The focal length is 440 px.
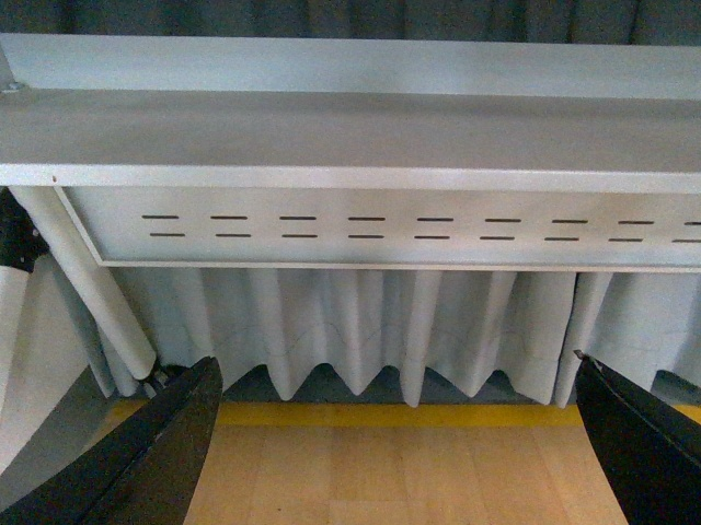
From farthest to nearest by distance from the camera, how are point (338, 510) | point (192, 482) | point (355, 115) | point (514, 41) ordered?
1. point (338, 510)
2. point (514, 41)
3. point (355, 115)
4. point (192, 482)

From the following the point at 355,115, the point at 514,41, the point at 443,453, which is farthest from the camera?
the point at 443,453

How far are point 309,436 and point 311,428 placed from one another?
1.8cm

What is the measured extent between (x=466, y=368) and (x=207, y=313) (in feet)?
1.491

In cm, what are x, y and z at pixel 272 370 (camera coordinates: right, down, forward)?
(-13.1, 17.1, 73.6)

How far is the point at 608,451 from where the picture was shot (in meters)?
0.086

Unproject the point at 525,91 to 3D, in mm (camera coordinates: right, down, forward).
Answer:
(223, -226, 552)

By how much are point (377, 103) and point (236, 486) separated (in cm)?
59.8

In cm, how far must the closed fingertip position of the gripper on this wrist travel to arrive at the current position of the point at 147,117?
45.6

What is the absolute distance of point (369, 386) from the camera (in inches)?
32.22

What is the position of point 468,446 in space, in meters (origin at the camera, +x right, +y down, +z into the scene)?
(0.202, 0.305, 0.746)

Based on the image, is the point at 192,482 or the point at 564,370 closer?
the point at 192,482

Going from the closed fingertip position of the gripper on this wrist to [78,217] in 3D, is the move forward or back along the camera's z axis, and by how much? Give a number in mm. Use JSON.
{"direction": "forward", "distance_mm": 395}

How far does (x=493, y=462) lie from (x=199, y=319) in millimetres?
539

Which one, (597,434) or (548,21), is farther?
(548,21)

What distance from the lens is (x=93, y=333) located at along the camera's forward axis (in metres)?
0.700

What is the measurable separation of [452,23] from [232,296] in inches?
20.84

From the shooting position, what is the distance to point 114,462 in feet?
0.220

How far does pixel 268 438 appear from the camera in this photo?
755 millimetres

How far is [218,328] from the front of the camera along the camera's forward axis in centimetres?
72.2

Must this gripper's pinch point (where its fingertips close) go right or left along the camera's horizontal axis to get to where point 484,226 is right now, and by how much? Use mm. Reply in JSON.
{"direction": "right", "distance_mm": 151}

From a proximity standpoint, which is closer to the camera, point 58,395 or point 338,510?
point 58,395

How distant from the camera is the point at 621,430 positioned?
0.082 metres

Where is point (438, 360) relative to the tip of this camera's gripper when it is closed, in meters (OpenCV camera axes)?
(0.155, 0.149, 0.710)

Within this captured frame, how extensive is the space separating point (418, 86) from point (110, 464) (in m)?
0.540

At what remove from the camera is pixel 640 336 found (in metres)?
0.693

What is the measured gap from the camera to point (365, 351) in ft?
2.355
